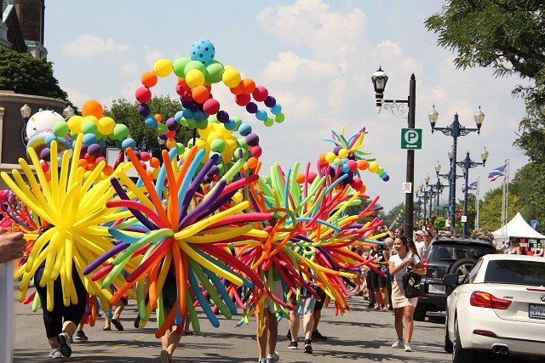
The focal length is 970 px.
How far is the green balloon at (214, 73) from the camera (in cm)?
1529.7
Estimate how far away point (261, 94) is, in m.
16.38
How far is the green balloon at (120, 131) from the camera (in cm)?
1692.2
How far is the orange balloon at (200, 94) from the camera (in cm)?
1511.7
